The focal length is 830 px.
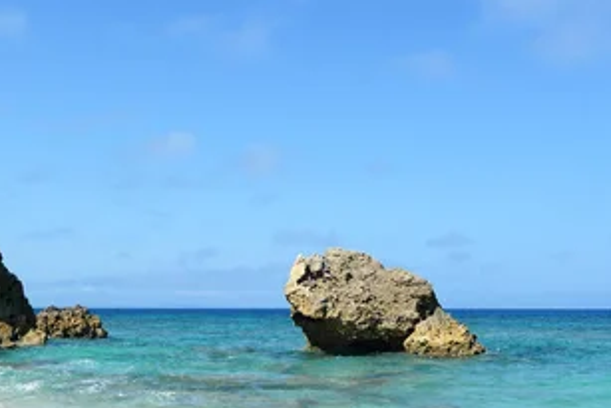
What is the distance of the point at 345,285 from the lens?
26.4 metres

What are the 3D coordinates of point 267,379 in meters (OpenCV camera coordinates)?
(-0.88, 4.10, 19.26)

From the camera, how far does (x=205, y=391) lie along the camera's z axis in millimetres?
16532

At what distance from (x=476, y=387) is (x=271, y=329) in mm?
40862

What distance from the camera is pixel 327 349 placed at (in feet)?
90.7

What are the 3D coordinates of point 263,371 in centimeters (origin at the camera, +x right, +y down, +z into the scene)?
(-110, 440, 2166)

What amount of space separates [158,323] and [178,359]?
167 feet

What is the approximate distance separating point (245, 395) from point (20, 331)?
2286 cm

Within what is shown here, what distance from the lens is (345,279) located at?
86.8ft

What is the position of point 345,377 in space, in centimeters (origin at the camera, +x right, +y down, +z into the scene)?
(91, 402, 1925)

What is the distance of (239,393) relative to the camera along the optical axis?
16.2 metres

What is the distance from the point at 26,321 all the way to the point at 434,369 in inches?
884

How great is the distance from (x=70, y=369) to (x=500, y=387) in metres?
11.7

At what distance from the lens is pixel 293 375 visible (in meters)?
20.2

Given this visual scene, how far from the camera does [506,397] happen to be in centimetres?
1499

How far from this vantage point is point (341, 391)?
16.2m

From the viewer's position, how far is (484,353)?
86.9ft
